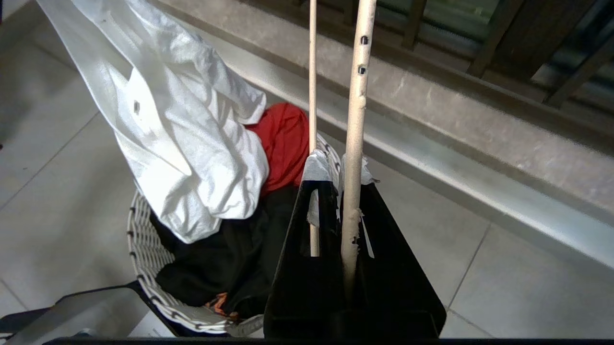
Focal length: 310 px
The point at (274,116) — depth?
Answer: 49.3 centimetres.
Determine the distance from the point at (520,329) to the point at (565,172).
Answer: 37.3 centimetres.
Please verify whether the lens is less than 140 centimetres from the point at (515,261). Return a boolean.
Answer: True
